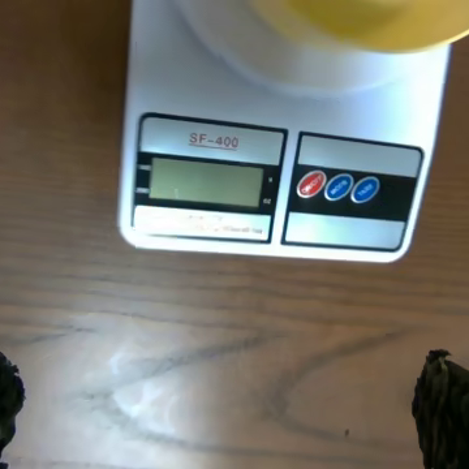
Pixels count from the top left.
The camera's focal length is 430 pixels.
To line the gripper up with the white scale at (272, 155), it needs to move 0.024 m right.
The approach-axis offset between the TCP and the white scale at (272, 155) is 0.123 m.
